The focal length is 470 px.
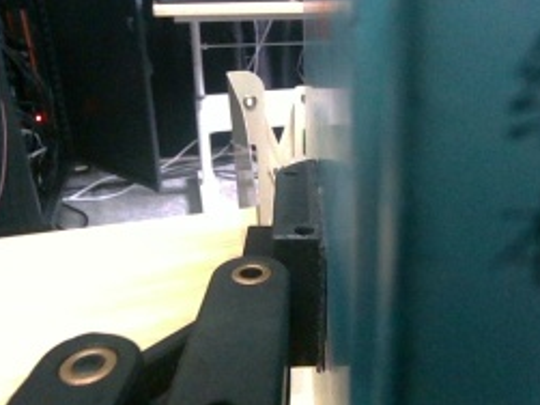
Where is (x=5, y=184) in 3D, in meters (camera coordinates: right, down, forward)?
(-0.758, -0.054, 1.374)

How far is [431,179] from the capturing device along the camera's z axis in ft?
0.135

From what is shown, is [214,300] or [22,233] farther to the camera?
[22,233]

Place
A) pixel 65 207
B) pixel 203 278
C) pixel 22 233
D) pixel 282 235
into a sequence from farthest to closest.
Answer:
pixel 65 207 → pixel 22 233 → pixel 203 278 → pixel 282 235

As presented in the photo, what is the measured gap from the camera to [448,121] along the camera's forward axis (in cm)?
3.9

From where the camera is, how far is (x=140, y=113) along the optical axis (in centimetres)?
161.5

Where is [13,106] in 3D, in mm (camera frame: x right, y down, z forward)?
(-704, -265, 1308)

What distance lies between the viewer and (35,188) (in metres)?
1.576

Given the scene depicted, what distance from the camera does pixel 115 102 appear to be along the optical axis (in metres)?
1.689

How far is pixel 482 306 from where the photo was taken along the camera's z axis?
44 millimetres

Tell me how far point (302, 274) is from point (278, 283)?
0.014 m

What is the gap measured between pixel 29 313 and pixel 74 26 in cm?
160.2

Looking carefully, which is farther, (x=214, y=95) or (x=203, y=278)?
(x=214, y=95)

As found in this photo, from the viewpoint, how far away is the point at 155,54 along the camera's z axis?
179.7 centimetres

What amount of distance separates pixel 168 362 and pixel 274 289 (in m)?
0.020

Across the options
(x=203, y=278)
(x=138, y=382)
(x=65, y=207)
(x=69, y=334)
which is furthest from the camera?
(x=65, y=207)

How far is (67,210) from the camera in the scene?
182.6 centimetres

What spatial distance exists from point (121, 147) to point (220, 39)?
22.34 inches

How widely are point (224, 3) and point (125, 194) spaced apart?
0.873 metres

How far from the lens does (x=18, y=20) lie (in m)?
1.743

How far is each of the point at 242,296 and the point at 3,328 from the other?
1.106ft

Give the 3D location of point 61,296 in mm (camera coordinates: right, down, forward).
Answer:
(-164, 74, 379)

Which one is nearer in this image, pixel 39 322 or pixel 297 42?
pixel 39 322
